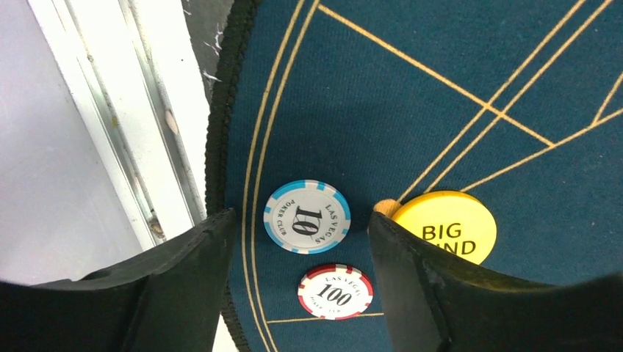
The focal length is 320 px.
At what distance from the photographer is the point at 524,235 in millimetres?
150

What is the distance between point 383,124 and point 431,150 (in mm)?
24

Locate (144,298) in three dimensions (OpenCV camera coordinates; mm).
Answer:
(-35, 26, 67)

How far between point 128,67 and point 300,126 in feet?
0.305

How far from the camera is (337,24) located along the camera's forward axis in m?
0.109

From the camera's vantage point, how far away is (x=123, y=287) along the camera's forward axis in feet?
0.199

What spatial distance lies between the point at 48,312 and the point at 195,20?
0.345 ft

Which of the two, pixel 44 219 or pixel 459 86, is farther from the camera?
pixel 44 219

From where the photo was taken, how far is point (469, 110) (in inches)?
4.80

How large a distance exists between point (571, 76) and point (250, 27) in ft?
0.387

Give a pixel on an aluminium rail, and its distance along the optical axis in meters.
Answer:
[147,131], 0.167 meters

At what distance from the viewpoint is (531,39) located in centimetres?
10.9

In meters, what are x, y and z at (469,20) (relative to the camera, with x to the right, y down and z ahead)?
(0.056, -0.054, 0.107)

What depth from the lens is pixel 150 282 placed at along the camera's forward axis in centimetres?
7.0

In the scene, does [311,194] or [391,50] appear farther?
[311,194]

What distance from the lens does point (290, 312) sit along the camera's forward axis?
18.1cm

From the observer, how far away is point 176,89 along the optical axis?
0.503 ft

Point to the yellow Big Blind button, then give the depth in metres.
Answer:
(445,234), 0.146 metres
